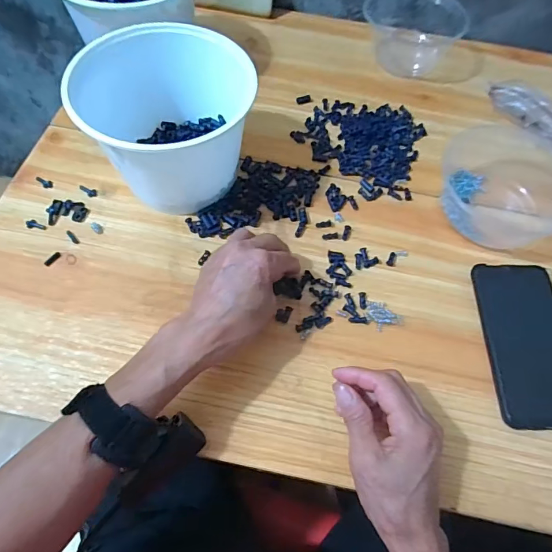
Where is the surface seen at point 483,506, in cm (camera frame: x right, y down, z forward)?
(16.7, 18.5, 32.1)

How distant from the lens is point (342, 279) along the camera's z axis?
423mm

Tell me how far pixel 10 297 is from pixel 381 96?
497mm

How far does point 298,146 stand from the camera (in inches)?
20.42

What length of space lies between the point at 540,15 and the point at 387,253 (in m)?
0.47

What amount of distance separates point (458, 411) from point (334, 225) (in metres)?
0.22

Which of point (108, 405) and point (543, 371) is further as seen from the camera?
point (543, 371)

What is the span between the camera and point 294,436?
1.142ft

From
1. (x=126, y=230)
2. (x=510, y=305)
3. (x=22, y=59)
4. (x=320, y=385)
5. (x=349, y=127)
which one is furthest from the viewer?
(x=22, y=59)

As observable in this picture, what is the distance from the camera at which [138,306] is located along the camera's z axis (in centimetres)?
40.6

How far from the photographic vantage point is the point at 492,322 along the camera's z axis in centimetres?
39.4

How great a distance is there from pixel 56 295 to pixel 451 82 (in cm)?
58.0

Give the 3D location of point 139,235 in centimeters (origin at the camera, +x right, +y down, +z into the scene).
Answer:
(-14.1, -4.0, 44.6)

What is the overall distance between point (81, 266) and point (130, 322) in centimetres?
8.1

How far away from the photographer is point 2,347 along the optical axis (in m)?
0.39

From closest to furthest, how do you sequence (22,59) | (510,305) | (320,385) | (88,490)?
(88,490) → (320,385) → (510,305) → (22,59)

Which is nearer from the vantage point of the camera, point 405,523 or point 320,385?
point 405,523

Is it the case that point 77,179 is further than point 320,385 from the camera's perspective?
Yes

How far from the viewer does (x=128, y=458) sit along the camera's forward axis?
0.28 meters

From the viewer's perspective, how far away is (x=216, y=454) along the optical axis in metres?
0.34

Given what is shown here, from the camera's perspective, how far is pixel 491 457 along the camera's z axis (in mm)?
339

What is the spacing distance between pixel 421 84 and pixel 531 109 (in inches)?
5.67

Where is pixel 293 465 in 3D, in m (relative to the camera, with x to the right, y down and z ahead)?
(0.014, 0.157, 0.337)
